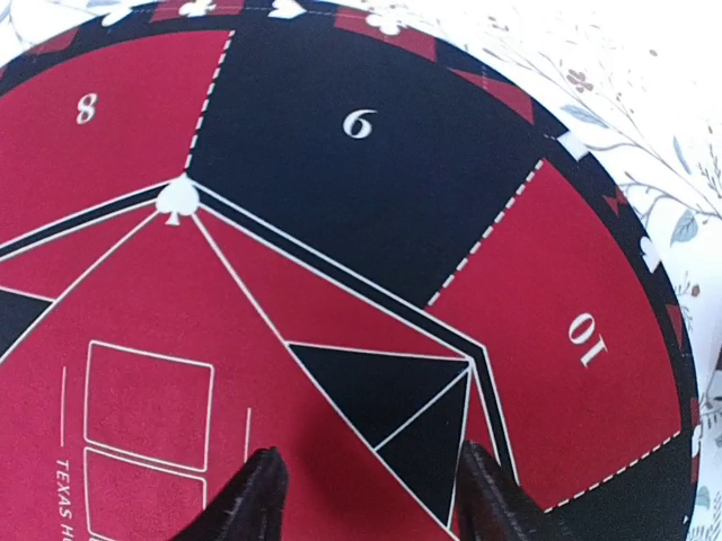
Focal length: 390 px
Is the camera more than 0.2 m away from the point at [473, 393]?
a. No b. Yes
a
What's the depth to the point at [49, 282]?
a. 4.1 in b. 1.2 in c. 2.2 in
a
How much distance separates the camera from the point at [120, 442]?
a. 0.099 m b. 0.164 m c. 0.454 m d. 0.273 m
a
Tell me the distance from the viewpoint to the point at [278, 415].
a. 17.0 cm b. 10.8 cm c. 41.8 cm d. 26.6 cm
b
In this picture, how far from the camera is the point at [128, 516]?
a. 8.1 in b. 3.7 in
b
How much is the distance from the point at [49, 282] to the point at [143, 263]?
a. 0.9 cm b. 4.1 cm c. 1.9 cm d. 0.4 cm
b
